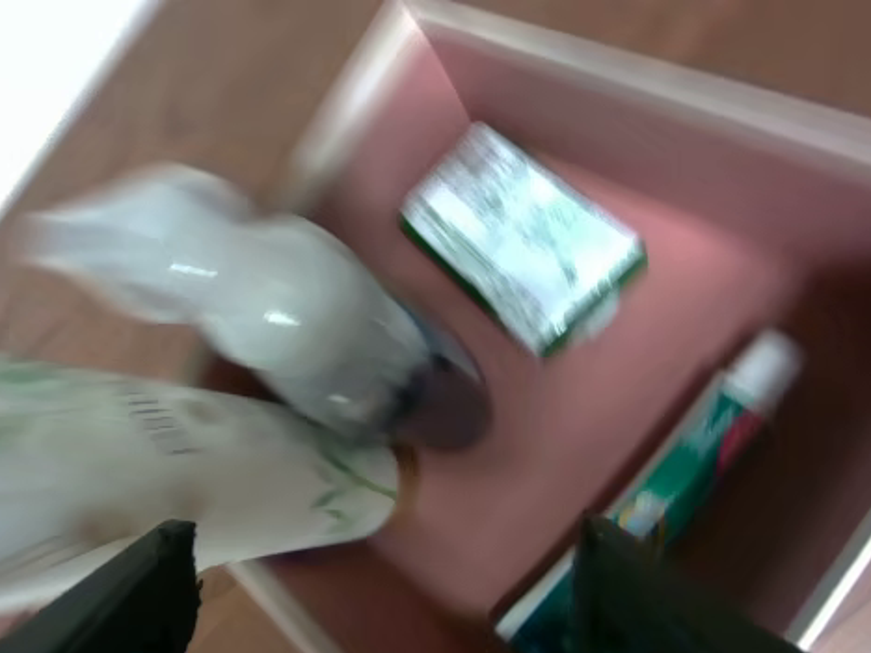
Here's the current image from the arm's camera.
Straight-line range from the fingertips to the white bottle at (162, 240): 3.1 inches.
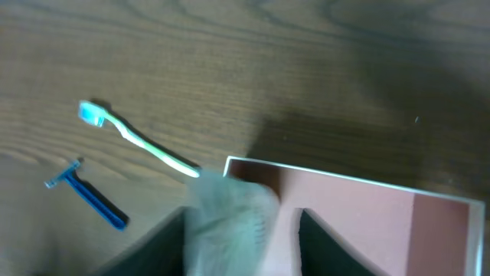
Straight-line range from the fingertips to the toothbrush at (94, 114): 11.9 inches.
